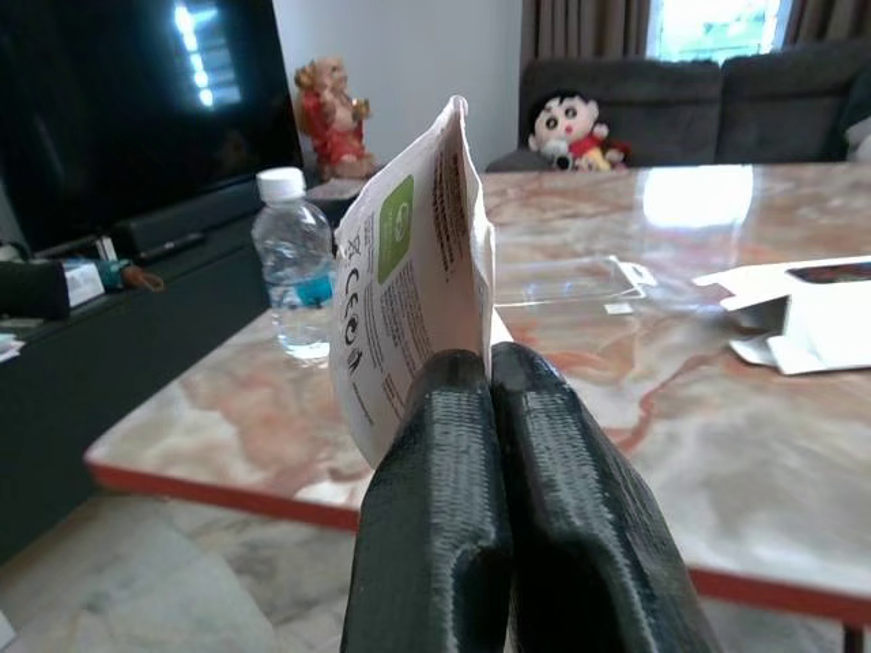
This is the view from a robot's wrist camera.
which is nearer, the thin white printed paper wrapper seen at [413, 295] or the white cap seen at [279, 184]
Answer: The thin white printed paper wrapper
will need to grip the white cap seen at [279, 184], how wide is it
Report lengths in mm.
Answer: 32 millimeters
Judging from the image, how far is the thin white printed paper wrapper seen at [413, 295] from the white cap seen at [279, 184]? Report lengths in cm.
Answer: 28.2 centimeters
